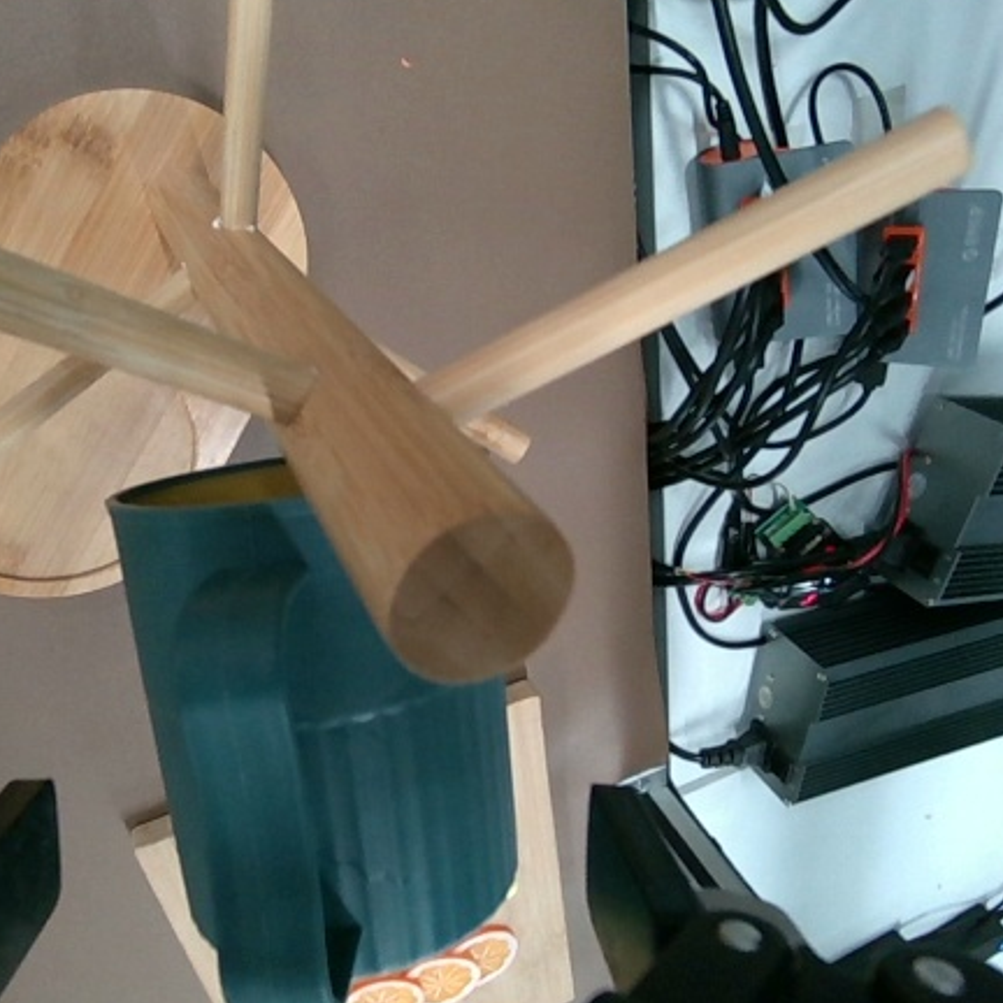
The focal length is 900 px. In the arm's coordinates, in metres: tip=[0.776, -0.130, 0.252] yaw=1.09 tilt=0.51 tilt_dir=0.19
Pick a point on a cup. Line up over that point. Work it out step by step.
Cup: at (328, 790)
Where the gripper would land: (322, 835)
Gap right in the image ≈ 0.001 m
Gap up in the image ≈ 0.014 m
Image right, in the arm's axes = (cos(yaw), sin(yaw)) = (cos(1.09), sin(1.09)) = (0.462, 0.887)
Image up, in the arm's axes = (-sin(yaw), cos(yaw)) = (-0.887, 0.462)
Move = gap right × image right + gap up × image up = 0.001 × (0.462, 0.887) + 0.014 × (-0.887, 0.462) = (-0.012, 0.007) m
New position = tip + move = (0.776, -0.130) + (-0.012, 0.007) = (0.764, -0.123) m
Distance to move = √((-0.012)² + 0.007²) = 0.014 m
Lined up before moving (within 0.02 m)? 0.014 < 0.02, so yes
